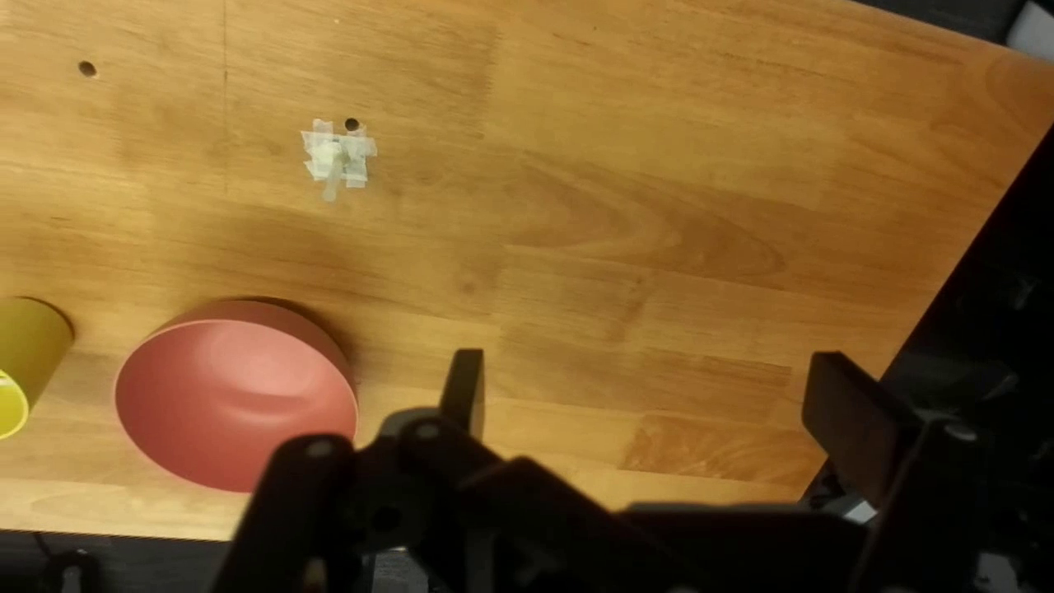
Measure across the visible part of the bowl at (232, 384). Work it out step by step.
Physical span: about 16.8 cm
Edge pixels: (136, 444), (333, 341)
Span in the image = sqrt((333 - 136)^2 + (444 - 341)^2) = 222 px
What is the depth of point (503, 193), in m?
0.447
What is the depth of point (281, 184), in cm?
42.6
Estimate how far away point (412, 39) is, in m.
0.386
